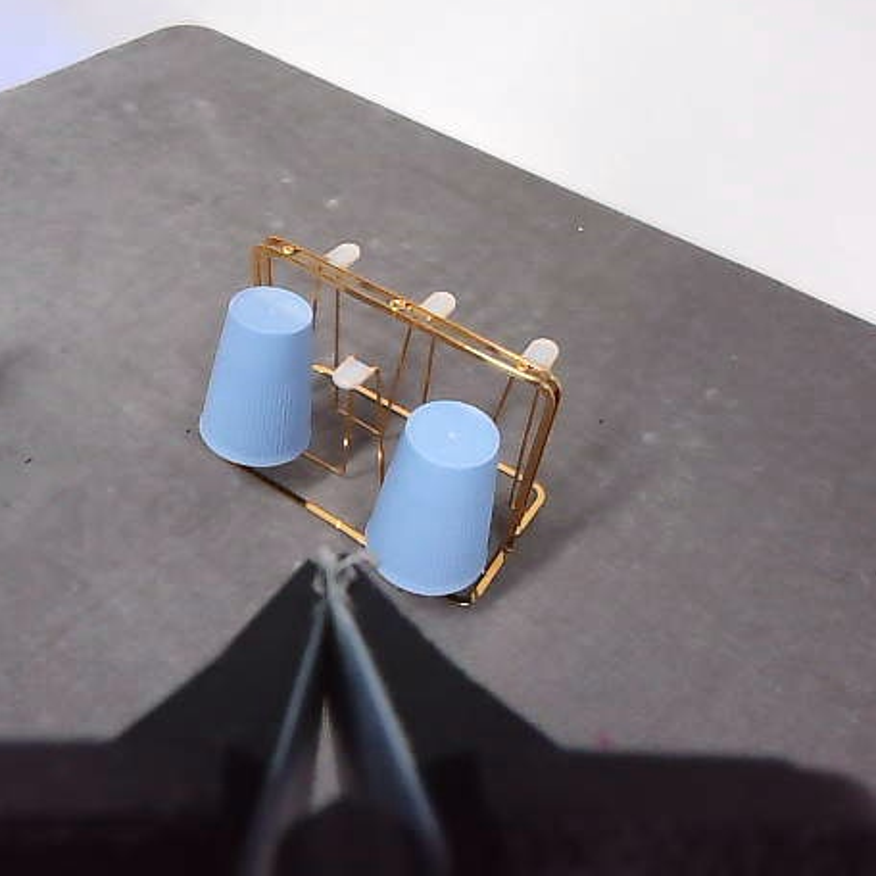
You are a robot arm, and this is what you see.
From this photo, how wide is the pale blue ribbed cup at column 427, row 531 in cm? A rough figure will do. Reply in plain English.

7 cm wide.

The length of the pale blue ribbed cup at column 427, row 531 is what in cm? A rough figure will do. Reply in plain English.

Maybe 12 cm.

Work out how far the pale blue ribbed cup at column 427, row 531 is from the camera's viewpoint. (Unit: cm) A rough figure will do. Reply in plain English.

Roughly 52 cm from the viewpoint.

